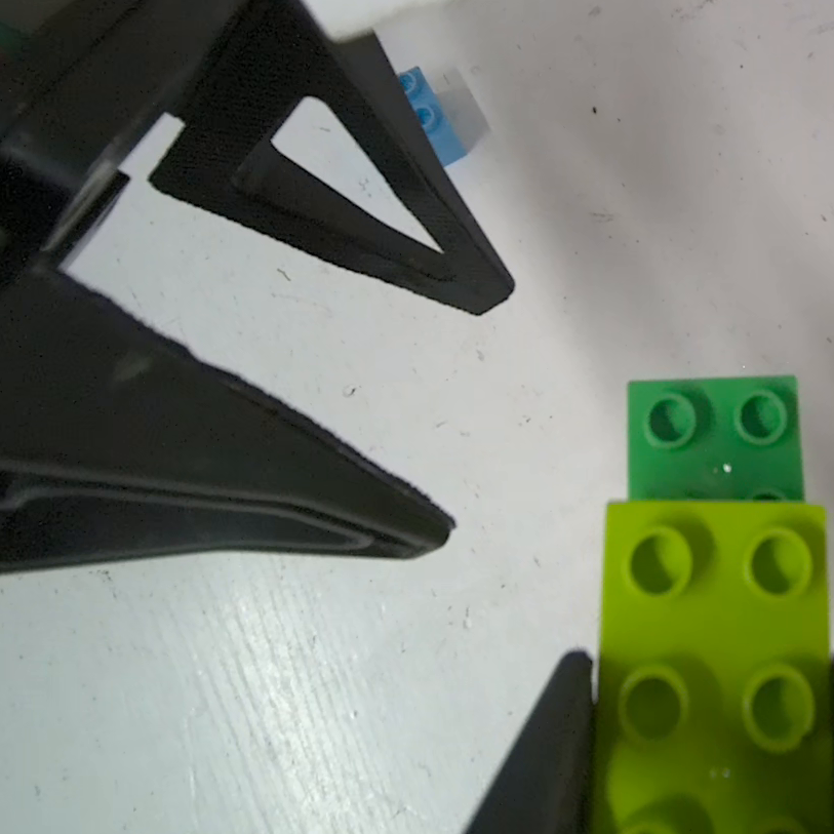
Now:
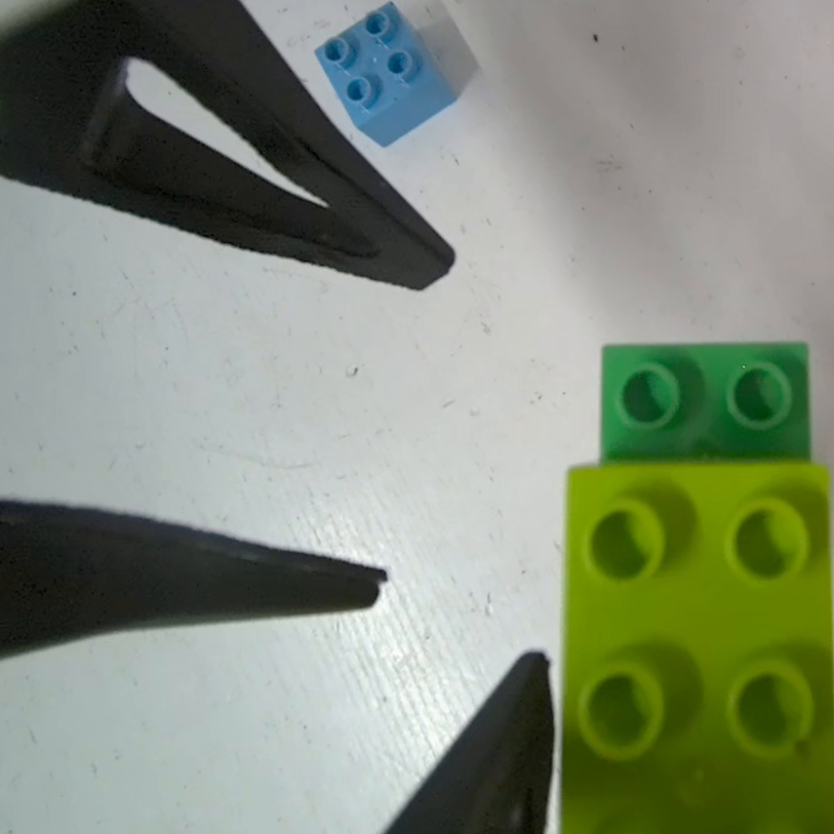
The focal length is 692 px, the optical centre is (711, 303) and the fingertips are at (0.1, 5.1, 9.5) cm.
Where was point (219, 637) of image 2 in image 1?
[192, 647]
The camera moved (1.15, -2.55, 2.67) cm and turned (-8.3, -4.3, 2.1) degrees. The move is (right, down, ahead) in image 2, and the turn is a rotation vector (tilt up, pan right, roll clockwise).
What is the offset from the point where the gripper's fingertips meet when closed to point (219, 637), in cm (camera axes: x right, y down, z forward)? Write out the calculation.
Same point in image 1: (192, 647)
Lens distortion: small
Without the rotation = (192, 647) rotated by (8.3, 4.3, -2.1) degrees = (305, 532)
Disparity in y = 532 - 637 = -105 px
Pixels from centre = 532 - 303 = 229 px
Depth = (focal length * move down - pixels from centre * move ahead) / disparity = (692 * (-2.55) - 229 * 2.67) / (-105) = (-1764.6 - 611.43) / (-105) = -2376.03 / (-105) = 22.6 cm
Right of the camera ≈ -16.2 cm
Down from the camera ≈ 10.2 cm
Offset = (right, down, depth) - fingertips = (-16.2, 10.2, 22.6) - (0.1, 5.1, 9.5) = (-16.3, 5.1, 13.1) cm
Would the fingertips close on that exact spot? no
